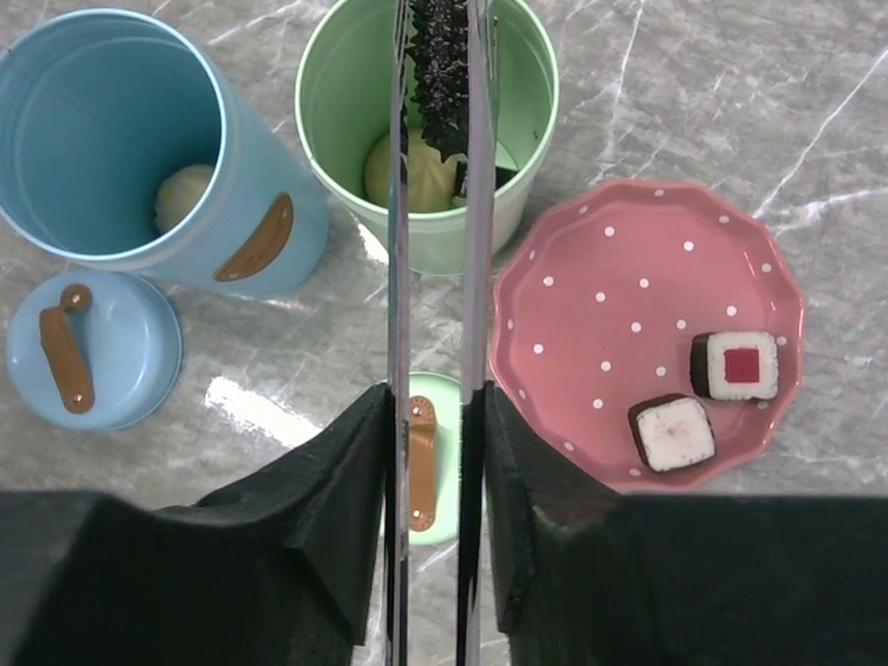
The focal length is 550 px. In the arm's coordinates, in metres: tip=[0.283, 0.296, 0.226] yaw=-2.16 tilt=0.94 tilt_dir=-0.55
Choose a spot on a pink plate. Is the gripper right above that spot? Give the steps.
Pink plate: at (636, 267)
Going straight down, the gripper lands at: (466, 377)
Gap right in the image ~ 0.109 m
Gap up in the image ~ 0.072 m
Image right, in the arm's axes = (cos(yaw), sin(yaw)) = (cos(-2.16), sin(-2.16)) = (-0.556, -0.831)
Image up, in the arm's axes = (-sin(yaw), cos(yaw)) = (0.831, -0.556)
Move = gap right * image right + gap up * image up = 0.109 * (-0.556, -0.831) + 0.072 * (0.831, -0.556) = (-0.001, -0.131) m
Goal = tip + move = (0.283, 0.296) + (-0.001, -0.131) = (0.282, 0.165) m
Length of the move = sqrt((-0.001)**2 + (-0.131)**2) = 0.131 m
Lined up (within 0.02 m)? 0.131 >= 0.02, so no
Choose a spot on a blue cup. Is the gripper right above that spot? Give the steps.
Blue cup: at (115, 103)
Going straight down, the gripper lands at: (466, 377)
Gap right in the image ~ -0.170 m
Gap up in the image ~ 0.138 m
Image right, in the arm's axes = (cos(yaw), sin(yaw)) = (cos(-2.16), sin(-2.16)) = (-0.556, -0.831)
Image up, in the arm's axes = (-sin(yaw), cos(yaw)) = (0.831, -0.556)
Move = gap right * image right + gap up * image up = -0.170 * (-0.556, -0.831) + 0.138 * (0.831, -0.556) = (0.209, 0.065) m
Goal = tip + move = (0.283, 0.296) + (0.209, 0.065) = (0.492, 0.361) m
Length of the move = sqrt(0.209**2 + 0.065**2) = 0.219 m
Lined up (within 0.02 m)? 0.219 >= 0.02, so no
